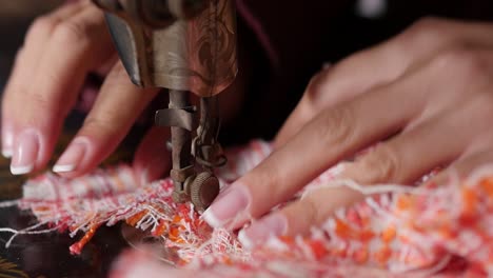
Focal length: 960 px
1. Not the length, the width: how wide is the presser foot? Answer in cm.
approximately 1.4cm
